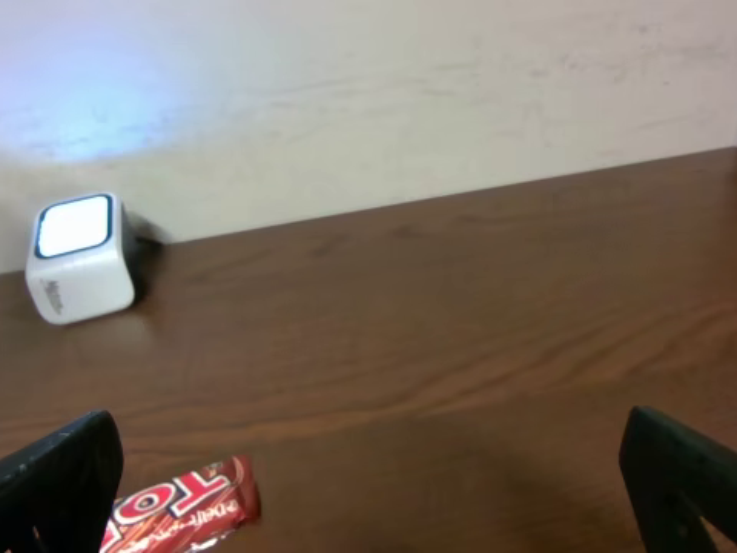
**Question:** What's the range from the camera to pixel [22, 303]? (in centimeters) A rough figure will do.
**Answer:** It's roughly 52 cm from the lens.

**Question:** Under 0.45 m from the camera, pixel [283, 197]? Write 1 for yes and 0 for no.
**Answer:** 0

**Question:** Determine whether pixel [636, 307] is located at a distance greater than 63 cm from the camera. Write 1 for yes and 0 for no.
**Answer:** 0

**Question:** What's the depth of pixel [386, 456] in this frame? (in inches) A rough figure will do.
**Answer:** I'd estimate 12 in.

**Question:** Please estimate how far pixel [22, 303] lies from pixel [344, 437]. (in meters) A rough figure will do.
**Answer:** roughly 0.42 m

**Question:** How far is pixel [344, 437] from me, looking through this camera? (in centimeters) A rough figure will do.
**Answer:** Maybe 31 cm.

